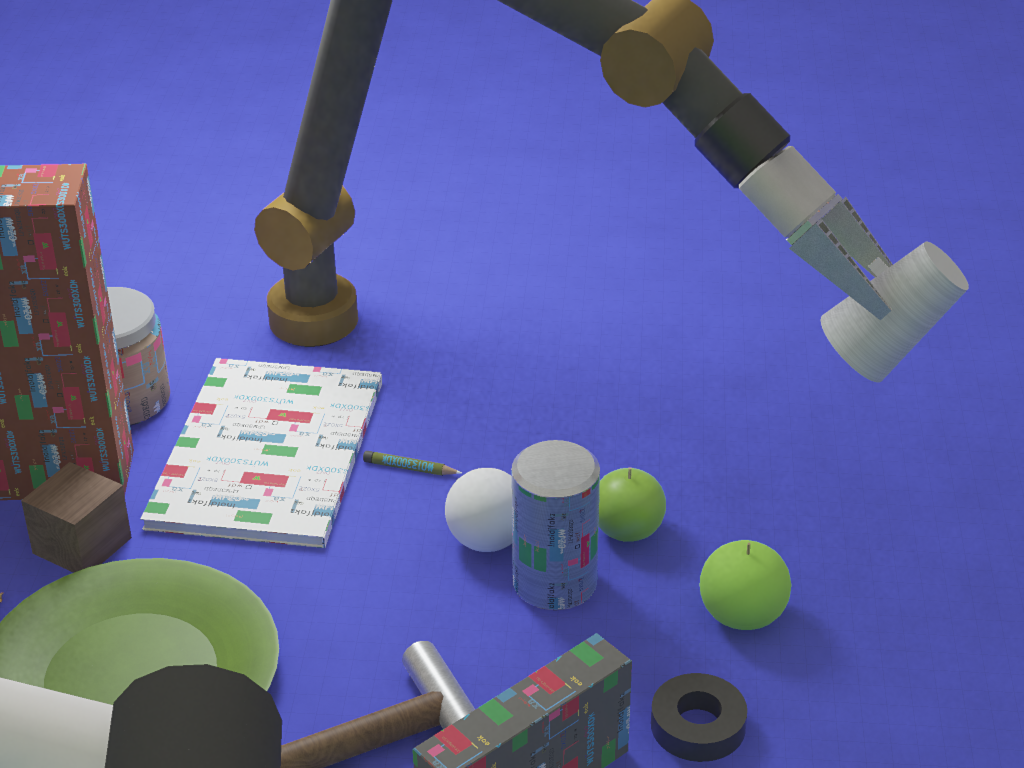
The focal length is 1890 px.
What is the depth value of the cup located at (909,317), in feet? 4.6
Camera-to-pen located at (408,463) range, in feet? 5.2
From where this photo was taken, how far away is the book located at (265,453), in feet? 5.2
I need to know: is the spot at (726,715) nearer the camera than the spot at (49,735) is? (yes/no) no
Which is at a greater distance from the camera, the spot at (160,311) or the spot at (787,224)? spot at (160,311)
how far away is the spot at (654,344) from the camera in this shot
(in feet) 5.7
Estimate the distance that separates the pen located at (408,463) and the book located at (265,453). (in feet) 0.4
